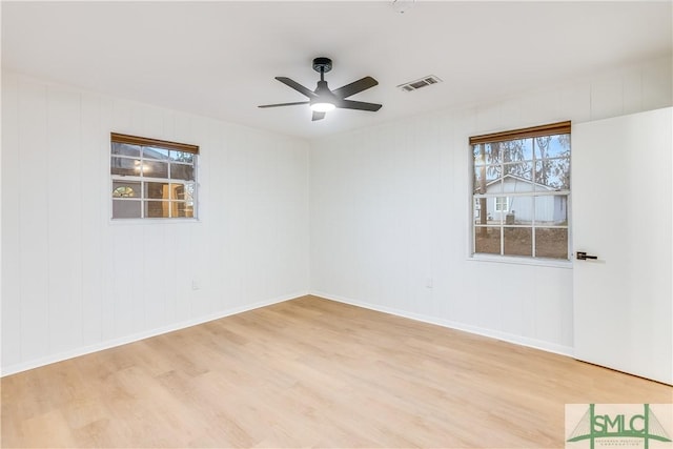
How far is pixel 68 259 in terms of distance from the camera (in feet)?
10.3

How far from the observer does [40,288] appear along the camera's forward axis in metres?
2.96

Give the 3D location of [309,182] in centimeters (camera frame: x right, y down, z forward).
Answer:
(-45, -70, 552)

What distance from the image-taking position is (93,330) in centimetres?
327

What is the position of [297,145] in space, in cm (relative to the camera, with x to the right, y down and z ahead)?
(-63, -127, 532)

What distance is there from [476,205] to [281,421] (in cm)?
296

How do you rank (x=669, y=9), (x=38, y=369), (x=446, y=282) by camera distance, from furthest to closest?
(x=446, y=282) > (x=38, y=369) > (x=669, y=9)

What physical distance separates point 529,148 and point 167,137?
3951 mm

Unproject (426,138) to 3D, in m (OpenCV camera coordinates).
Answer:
(1.11, -1.06, 4.07)

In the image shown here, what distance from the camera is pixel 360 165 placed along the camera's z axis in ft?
15.8

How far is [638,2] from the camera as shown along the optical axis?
1.97 m

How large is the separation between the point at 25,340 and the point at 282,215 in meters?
3.15

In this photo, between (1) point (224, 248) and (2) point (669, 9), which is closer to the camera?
(2) point (669, 9)

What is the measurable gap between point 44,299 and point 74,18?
94.0 inches

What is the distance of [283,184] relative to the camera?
513 centimetres

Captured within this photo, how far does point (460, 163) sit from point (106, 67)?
11.6 feet

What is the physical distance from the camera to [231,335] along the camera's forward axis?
3645mm

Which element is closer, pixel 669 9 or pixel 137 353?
pixel 669 9

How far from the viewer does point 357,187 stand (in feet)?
16.0

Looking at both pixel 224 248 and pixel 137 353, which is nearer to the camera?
pixel 137 353

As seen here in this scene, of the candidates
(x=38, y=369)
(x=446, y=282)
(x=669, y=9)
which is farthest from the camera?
(x=446, y=282)

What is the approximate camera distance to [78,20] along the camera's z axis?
2.08 m

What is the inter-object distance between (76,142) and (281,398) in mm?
3029
